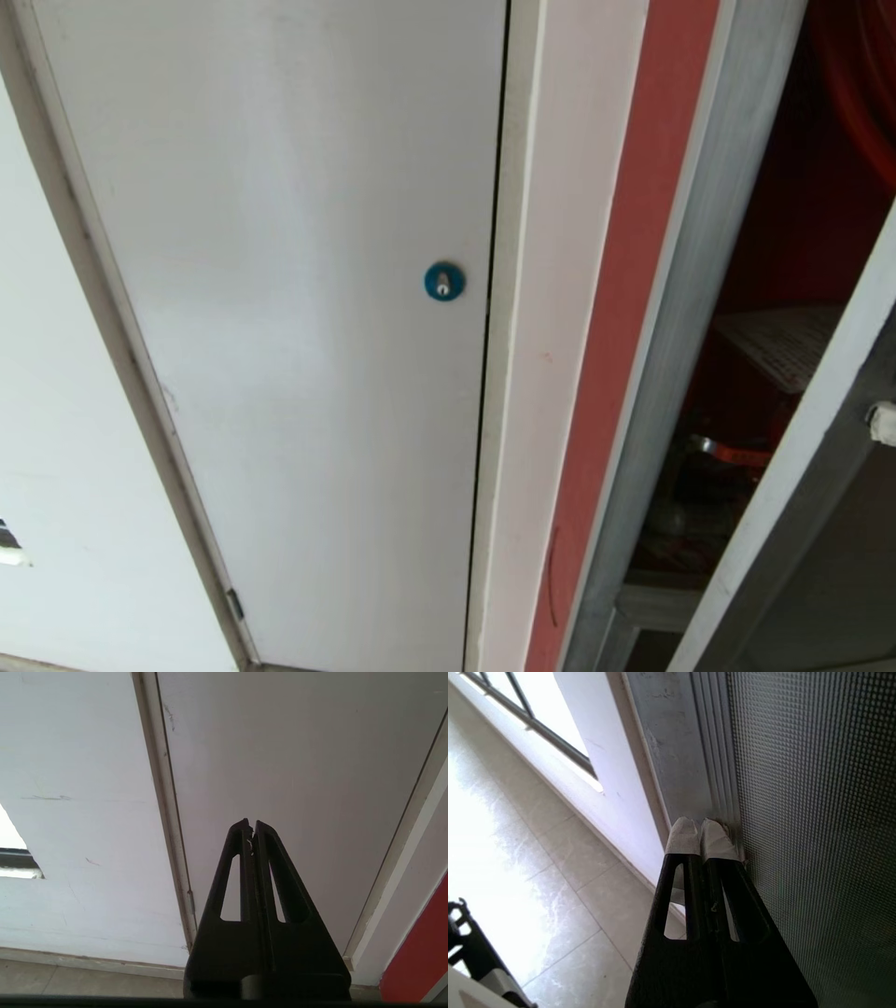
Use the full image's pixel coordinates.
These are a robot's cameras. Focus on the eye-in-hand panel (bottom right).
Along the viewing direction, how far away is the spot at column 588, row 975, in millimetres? ~1508 millimetres.
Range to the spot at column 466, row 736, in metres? ~3.560 metres.
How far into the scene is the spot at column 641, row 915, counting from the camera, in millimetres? ~1650 millimetres.
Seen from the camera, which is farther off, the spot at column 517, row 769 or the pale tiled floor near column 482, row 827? The spot at column 517, row 769.
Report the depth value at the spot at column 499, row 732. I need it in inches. ~133.1 inches.
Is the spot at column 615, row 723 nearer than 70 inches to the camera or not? Yes.
